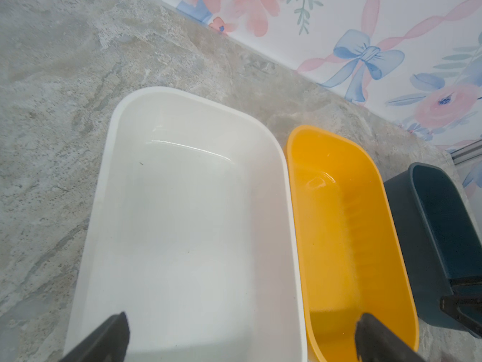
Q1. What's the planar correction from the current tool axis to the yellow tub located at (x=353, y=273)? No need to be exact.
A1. The gripper should go 16cm right and 16cm down.

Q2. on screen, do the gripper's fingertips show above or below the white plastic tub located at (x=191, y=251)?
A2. The gripper's fingertips appear below the white plastic tub located at (x=191, y=251) in the picture.

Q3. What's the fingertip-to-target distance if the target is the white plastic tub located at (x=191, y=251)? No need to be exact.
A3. About 15cm straight-line.

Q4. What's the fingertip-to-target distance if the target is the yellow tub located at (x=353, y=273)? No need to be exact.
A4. About 29cm straight-line.

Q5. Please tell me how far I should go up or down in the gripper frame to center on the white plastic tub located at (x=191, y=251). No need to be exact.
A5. The gripper should go 7cm down.

